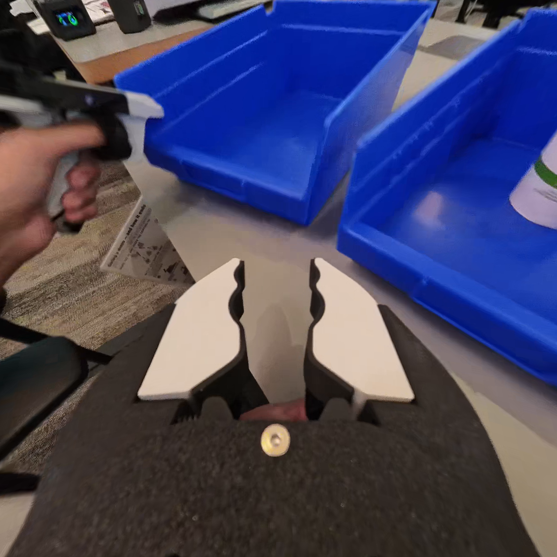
<question>The spot at [270, 403] or the spot at [127, 13], which one's closer?</question>
<answer>spot at [270, 403]</answer>
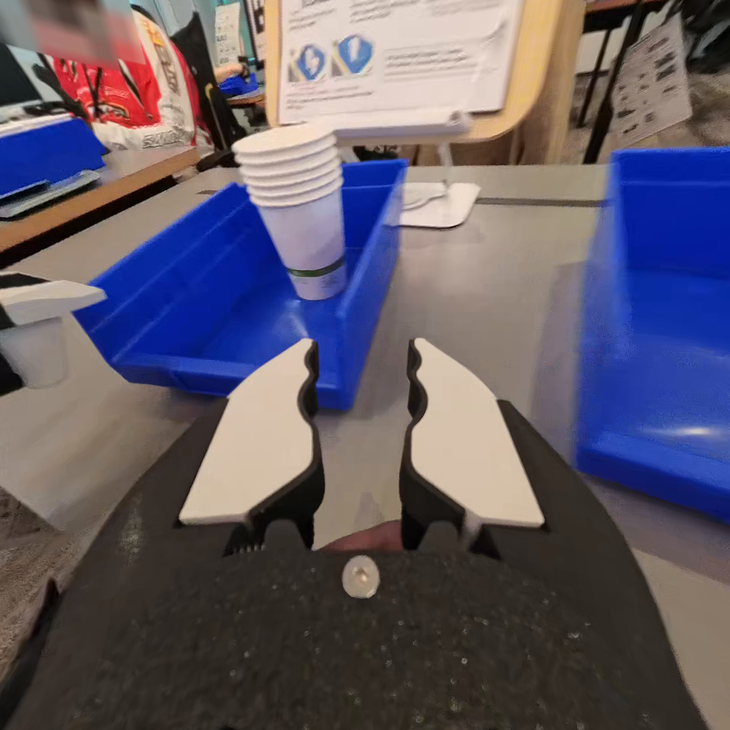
<question>The spot at [248, 251] or the spot at [618, 224], which one's closer?</question>
<answer>spot at [618, 224]</answer>
